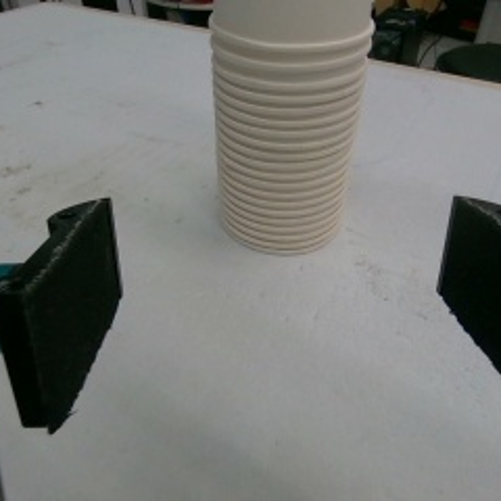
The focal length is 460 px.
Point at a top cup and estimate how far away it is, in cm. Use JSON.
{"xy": [272, 21], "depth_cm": 17.4}
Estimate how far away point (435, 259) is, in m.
0.242
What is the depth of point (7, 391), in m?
0.186
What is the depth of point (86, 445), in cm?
16.8
